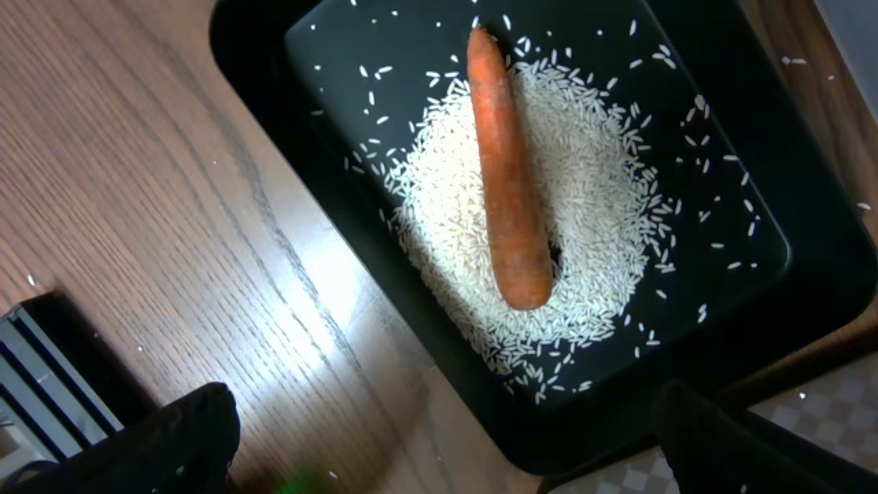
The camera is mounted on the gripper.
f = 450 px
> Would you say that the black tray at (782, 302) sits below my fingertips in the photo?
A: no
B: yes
A
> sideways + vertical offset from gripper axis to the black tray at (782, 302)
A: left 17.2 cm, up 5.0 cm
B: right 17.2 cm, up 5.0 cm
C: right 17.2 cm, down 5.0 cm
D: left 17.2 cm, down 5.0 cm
C
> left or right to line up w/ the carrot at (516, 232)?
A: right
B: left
A
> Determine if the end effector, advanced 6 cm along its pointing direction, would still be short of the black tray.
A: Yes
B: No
A
